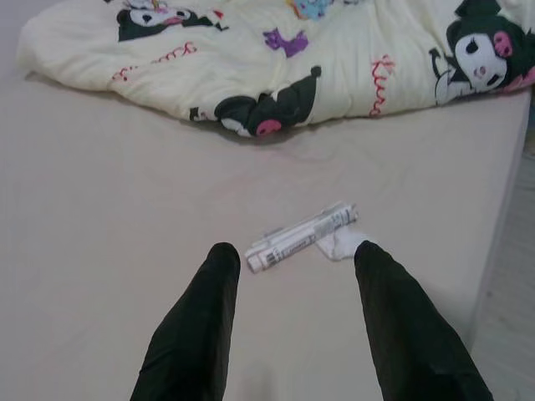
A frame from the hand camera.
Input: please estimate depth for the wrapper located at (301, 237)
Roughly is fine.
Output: The camera is 39cm from the wrapper located at (301, 237).
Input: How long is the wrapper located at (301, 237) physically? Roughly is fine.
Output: Roughly 14cm.
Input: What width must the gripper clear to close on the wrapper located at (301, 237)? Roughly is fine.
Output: I'd estimate 3cm.
